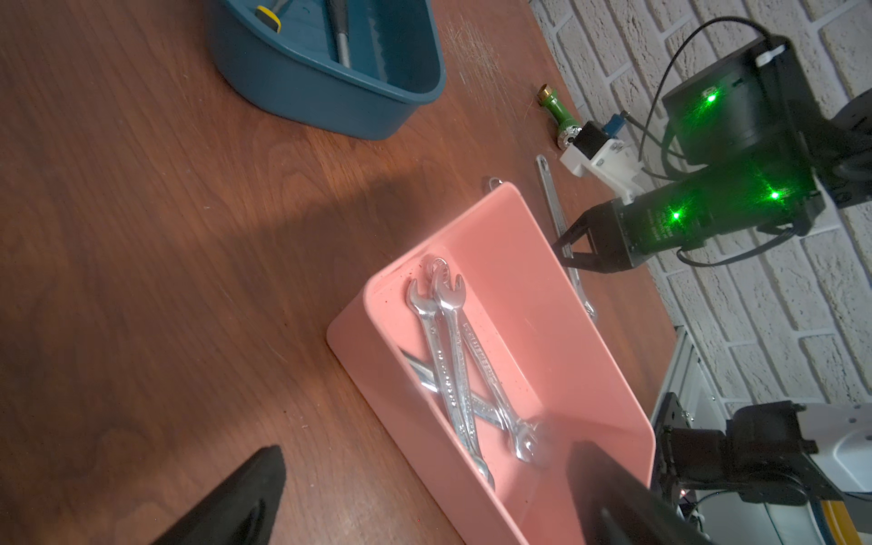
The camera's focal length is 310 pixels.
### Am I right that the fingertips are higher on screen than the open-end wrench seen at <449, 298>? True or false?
false

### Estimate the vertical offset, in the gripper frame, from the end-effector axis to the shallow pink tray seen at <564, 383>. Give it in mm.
120 millimetres down

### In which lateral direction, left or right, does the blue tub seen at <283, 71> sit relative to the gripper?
left

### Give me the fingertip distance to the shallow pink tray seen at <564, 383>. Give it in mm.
223 millimetres

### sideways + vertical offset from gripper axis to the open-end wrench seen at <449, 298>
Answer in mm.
15 millimetres right; 45 millimetres down

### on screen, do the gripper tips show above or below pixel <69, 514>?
above

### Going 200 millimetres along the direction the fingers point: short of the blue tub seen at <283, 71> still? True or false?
false

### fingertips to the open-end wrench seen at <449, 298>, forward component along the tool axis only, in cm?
16.0 centimetres

